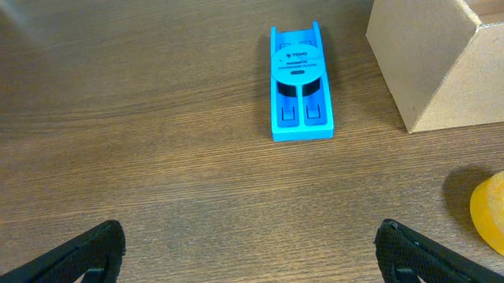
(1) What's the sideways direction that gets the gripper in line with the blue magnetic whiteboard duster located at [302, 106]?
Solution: Right.
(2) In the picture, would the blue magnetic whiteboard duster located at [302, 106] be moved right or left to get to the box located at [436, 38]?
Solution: Right.
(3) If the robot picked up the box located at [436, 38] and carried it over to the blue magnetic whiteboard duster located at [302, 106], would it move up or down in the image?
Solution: Down.
